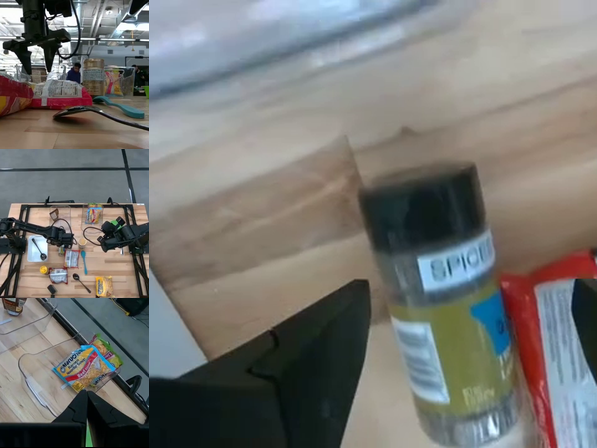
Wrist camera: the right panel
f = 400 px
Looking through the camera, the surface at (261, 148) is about 17 centimetres away.
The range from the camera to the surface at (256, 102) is 17 centimetres.
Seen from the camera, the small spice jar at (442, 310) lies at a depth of 14 centimetres.
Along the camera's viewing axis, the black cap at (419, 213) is 13 centimetres out.
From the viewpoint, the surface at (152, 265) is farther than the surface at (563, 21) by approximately 3 centimetres.
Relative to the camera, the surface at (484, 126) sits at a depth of 16 centimetres.
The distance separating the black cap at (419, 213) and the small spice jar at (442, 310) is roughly 3 centimetres.
